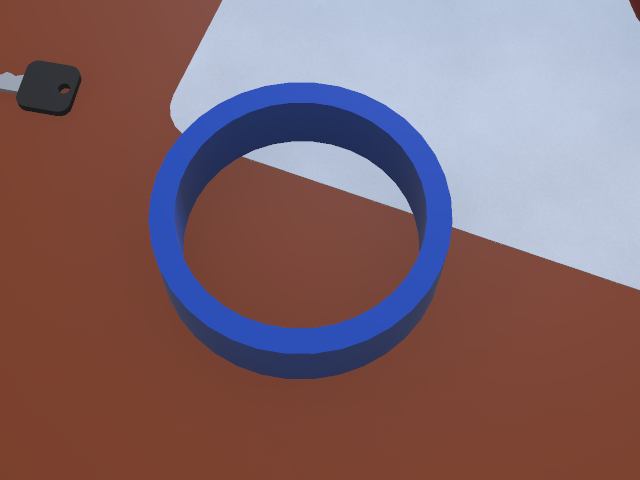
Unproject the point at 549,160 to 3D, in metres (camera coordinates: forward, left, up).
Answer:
(0.342, -0.077, 0.027)

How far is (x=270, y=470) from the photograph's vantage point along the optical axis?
29.8 centimetres

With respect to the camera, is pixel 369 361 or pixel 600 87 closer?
pixel 369 361

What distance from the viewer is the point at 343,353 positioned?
293 mm

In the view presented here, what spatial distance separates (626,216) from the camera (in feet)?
1.095

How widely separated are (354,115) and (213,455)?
0.372ft

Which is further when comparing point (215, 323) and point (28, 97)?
point (28, 97)

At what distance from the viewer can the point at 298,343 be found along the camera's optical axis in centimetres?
28.9

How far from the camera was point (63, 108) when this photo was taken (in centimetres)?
34.7

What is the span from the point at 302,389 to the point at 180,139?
86mm

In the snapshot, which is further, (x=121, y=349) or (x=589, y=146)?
(x=589, y=146)

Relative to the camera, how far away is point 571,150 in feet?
1.129

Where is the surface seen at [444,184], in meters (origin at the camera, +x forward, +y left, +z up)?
(0.311, -0.038, 0.017)

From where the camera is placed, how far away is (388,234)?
1.085 feet

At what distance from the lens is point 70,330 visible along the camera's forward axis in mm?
316

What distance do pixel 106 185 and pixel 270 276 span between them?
64 millimetres
